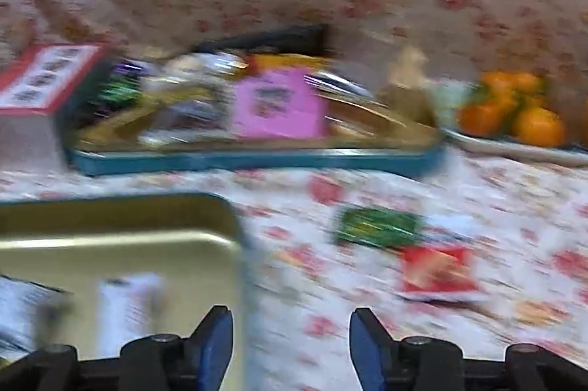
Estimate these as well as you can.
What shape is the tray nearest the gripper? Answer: It looks rectangular with rounded corners, though only part of it is in view.
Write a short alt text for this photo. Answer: A blurry view from a gripper over a table with a floral cloth, trays of wrapped items and a dish of orange fruit.
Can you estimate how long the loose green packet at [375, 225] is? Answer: About 57mm, I think.
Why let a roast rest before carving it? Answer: Resting helps the meat keep more of its juices when it is cut.
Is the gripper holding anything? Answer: No, nothing visible
